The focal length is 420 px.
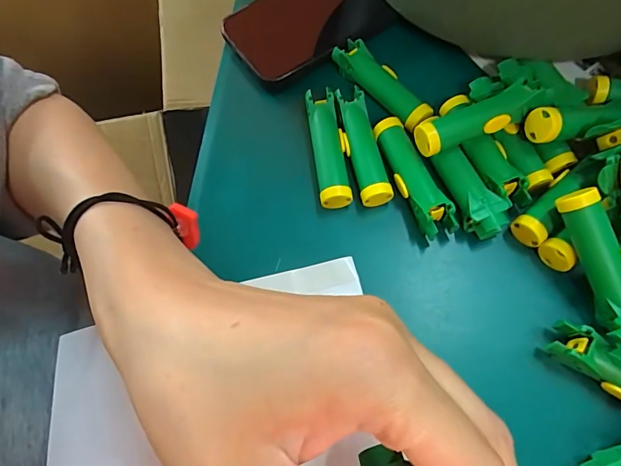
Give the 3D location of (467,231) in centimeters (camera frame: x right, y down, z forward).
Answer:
(9.4, -0.1, 24.9)

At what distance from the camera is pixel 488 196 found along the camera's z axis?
0.790ft

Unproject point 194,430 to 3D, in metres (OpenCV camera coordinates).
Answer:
(-0.030, 0.051, 0.106)

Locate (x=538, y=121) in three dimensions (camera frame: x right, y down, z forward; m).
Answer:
(0.128, -0.063, 0.233)

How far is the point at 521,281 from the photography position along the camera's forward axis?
24.4 cm

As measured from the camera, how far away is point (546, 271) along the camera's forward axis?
24.1 cm

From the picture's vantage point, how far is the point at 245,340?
11.5cm

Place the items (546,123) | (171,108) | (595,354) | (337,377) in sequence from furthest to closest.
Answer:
(171,108) > (546,123) > (595,354) > (337,377)

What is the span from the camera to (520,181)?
24.0cm

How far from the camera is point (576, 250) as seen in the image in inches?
8.93

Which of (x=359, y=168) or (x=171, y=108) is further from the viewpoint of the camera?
(x=171, y=108)

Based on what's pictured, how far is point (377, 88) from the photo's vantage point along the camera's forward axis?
278mm

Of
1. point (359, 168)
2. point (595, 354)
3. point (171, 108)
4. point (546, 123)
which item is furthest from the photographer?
point (171, 108)

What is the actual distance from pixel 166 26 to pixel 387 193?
67.9 cm

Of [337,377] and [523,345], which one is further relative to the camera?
[523,345]

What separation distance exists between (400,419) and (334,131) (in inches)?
7.88

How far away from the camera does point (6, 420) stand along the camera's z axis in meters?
0.26

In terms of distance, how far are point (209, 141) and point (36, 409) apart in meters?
0.21

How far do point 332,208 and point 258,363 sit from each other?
0.16 metres

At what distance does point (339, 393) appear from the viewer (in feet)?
0.34

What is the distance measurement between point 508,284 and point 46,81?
1.008ft

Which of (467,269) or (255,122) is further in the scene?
(255,122)

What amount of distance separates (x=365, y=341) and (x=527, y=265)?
0.585 ft
